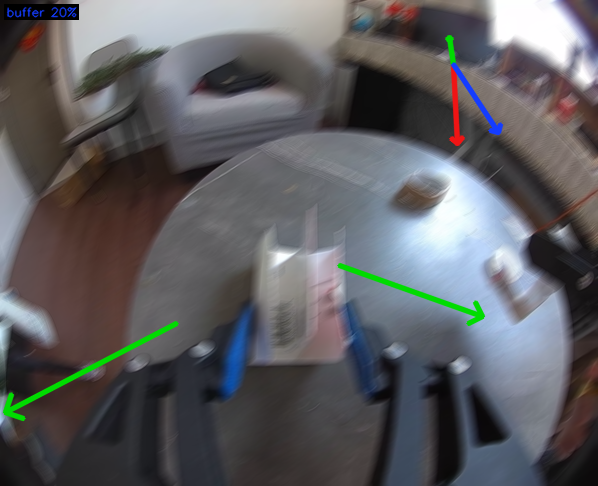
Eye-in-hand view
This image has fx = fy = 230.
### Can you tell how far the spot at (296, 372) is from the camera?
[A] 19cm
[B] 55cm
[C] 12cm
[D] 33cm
C

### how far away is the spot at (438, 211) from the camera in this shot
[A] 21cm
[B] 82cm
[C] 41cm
A

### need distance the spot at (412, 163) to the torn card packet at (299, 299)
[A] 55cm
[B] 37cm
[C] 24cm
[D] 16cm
C

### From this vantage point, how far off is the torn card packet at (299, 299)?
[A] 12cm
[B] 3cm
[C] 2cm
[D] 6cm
A

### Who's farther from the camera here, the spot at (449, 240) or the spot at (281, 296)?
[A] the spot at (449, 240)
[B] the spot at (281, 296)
A

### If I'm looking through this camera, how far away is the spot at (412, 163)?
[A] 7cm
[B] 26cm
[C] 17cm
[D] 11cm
B

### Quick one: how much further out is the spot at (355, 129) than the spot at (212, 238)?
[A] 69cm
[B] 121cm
B

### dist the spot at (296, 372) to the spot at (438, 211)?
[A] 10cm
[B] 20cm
B

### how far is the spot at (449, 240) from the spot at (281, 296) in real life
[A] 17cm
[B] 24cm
A

